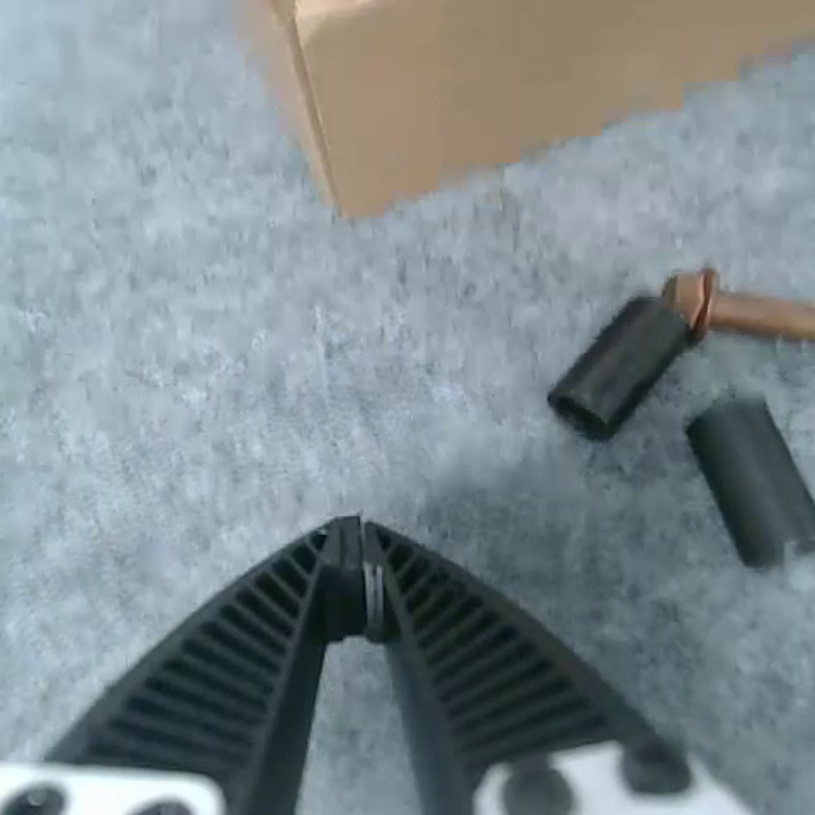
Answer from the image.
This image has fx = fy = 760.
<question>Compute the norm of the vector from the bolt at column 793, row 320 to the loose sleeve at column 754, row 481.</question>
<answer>5 centimeters.</answer>
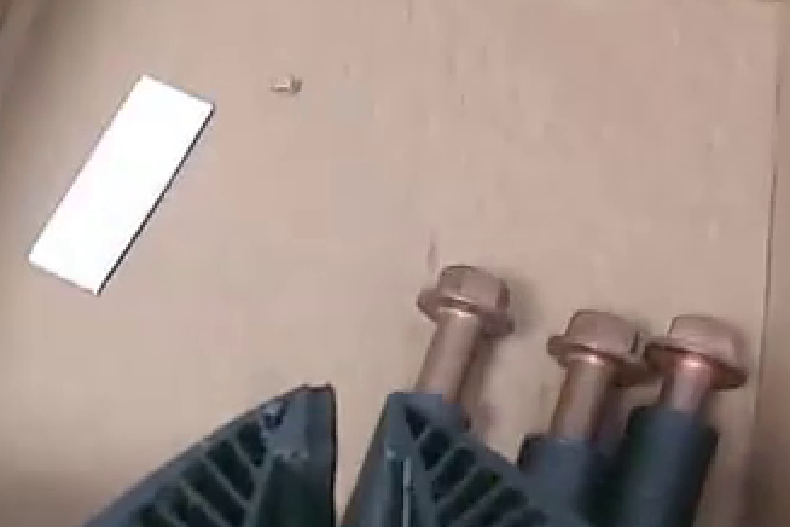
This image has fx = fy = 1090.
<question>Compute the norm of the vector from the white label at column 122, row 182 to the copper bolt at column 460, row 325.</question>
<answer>8 centimeters.</answer>
